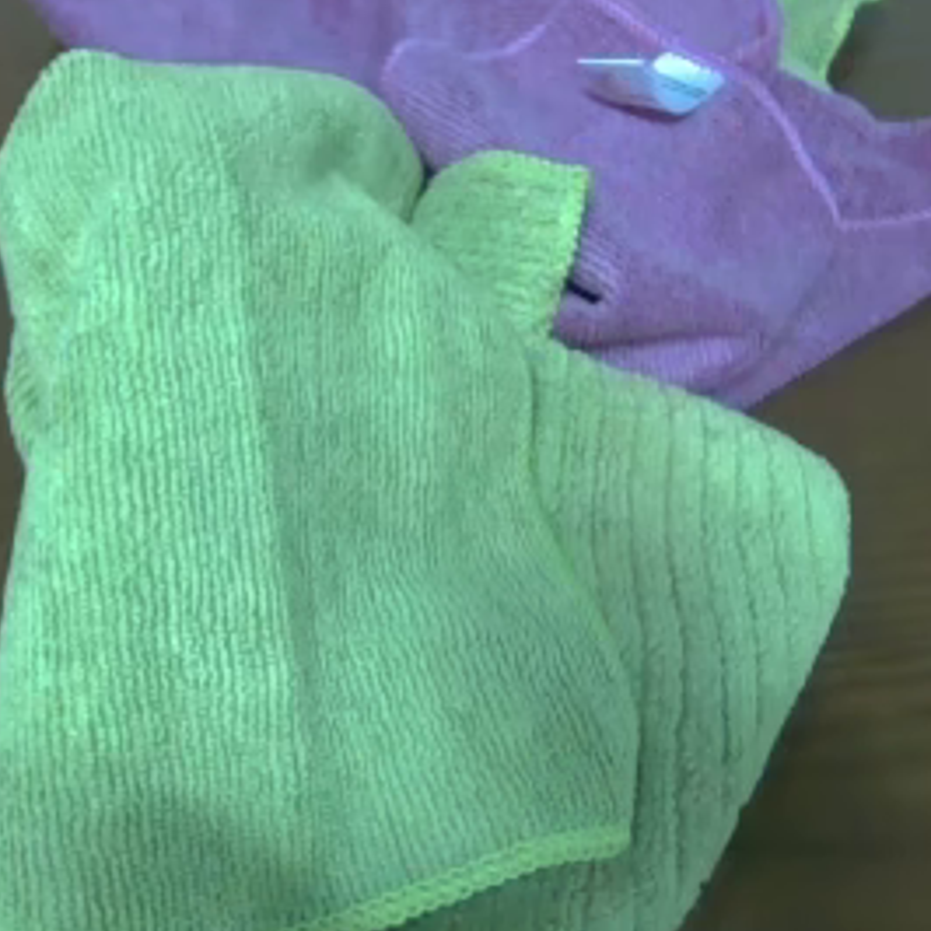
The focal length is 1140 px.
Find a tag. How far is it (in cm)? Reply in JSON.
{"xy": [666, 85], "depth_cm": 29.2}
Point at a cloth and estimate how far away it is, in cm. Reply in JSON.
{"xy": [782, 215], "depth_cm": 28.9}
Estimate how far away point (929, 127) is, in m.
0.343
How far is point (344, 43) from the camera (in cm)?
31.3
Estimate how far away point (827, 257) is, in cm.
29.1
